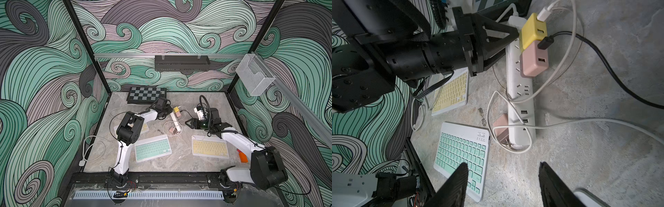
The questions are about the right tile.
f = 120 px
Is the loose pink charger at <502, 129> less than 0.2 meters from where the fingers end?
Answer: yes
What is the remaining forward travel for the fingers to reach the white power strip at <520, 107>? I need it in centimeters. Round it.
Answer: The white power strip at <520, 107>: 11 centimeters.
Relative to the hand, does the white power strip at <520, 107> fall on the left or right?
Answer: For the white power strip at <520, 107>, it's right.
